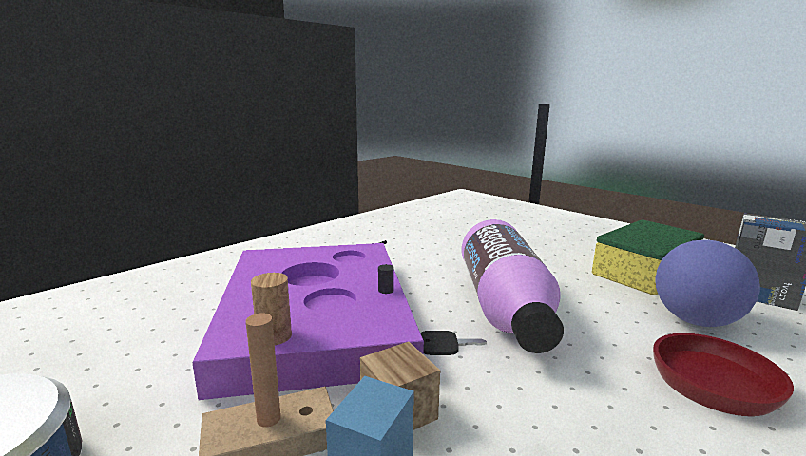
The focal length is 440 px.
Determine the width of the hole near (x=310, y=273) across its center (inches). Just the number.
2
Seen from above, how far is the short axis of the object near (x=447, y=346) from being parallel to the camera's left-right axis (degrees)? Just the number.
89
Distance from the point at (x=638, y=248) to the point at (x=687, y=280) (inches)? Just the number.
3
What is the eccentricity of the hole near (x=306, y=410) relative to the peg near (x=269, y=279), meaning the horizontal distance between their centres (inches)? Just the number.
2
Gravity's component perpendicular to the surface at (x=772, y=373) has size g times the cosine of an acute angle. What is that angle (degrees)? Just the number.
73
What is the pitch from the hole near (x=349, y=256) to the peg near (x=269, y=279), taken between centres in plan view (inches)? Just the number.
6
